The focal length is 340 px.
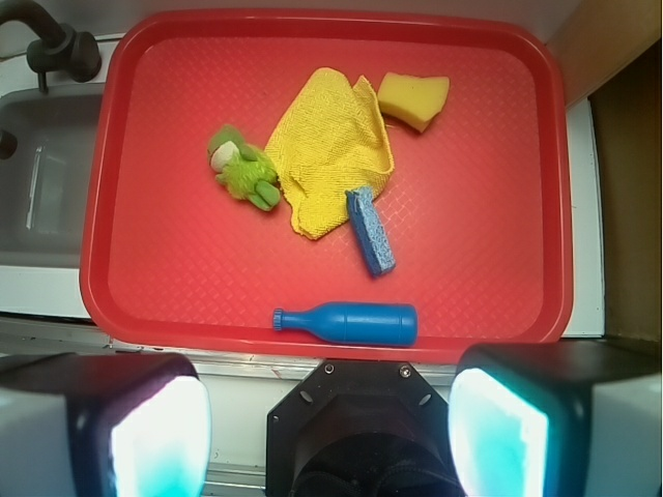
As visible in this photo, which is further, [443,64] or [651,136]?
[443,64]

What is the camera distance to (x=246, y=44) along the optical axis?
310mm

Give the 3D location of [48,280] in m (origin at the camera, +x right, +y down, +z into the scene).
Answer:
(-0.249, 0.025, 0.303)

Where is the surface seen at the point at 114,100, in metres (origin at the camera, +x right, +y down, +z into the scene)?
(-0.183, -0.139, 0.299)

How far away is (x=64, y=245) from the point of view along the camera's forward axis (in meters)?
0.306

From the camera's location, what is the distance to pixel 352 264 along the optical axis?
0.948ft

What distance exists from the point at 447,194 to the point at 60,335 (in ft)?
1.211

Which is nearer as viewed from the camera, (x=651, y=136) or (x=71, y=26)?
(x=651, y=136)

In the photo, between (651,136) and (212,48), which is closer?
(651,136)

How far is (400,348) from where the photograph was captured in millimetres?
267

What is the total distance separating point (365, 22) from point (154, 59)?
19.9 cm

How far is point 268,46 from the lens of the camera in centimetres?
30.9

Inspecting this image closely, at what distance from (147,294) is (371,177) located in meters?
0.215

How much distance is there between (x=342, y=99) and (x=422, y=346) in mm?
212

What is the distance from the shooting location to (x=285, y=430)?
0.268m

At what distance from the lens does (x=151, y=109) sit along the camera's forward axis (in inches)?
12.14

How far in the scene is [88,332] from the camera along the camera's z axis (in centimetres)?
29.6

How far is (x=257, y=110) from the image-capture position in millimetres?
305

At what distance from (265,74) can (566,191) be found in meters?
0.282

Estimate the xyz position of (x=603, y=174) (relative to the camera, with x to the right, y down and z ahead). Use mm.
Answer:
(263, -72, 290)

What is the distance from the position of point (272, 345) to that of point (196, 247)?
107 millimetres
